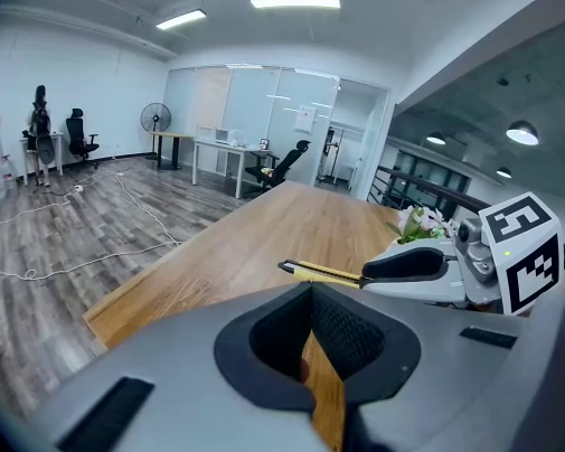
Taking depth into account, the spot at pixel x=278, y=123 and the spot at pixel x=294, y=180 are 1.20 meters apart.
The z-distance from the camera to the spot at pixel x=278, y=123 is 2.96 meters.
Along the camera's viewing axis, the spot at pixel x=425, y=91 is 1.33 meters out.
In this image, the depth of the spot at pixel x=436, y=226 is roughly 0.26 meters.
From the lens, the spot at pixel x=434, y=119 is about 2.90 meters away.
